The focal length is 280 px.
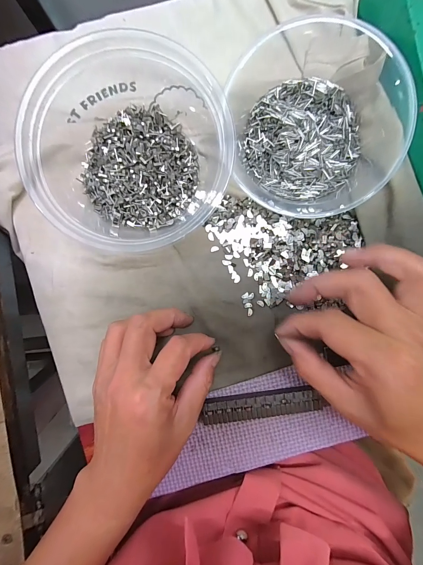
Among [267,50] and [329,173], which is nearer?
[329,173]

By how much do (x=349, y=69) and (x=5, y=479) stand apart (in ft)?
1.314

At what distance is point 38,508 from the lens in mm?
231

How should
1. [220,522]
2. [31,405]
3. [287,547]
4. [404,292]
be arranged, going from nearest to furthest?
[404,292]
[287,547]
[220,522]
[31,405]

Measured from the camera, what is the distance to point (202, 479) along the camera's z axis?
23.8 centimetres

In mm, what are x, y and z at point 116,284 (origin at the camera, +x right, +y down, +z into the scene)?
(-78, 1, 225)

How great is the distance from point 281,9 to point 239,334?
0.266m

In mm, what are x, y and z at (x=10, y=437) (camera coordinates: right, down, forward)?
(-154, 119, 212)

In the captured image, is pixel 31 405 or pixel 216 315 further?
pixel 31 405

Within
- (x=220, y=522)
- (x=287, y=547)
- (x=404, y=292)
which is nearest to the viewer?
(x=404, y=292)

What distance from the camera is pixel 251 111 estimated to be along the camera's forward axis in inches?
8.34

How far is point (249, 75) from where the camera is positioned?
23.4cm

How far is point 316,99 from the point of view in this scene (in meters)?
0.207

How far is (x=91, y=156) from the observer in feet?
0.716

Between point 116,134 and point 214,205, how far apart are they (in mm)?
92

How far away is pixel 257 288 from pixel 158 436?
0.127 meters

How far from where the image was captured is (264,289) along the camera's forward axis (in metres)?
0.225

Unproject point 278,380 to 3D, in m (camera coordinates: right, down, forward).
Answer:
(0.057, 0.083, 0.234)

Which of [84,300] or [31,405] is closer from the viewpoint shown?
[84,300]

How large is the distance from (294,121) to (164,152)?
0.102 metres

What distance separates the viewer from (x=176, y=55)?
180 millimetres

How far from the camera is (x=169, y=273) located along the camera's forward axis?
0.223 m

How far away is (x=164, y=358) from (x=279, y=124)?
0.632ft
